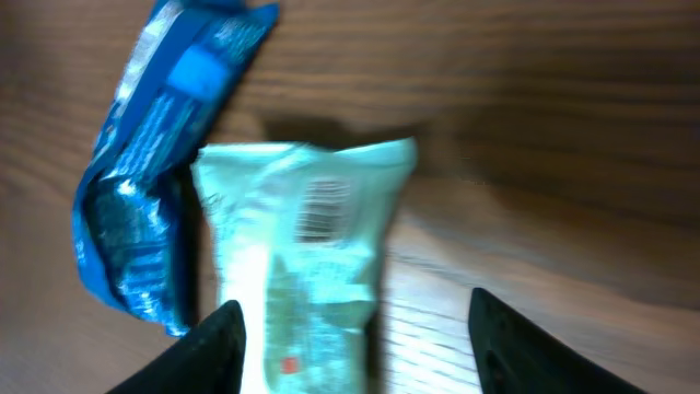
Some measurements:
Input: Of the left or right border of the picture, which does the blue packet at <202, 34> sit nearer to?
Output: left
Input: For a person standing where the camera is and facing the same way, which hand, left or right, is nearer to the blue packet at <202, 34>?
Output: left
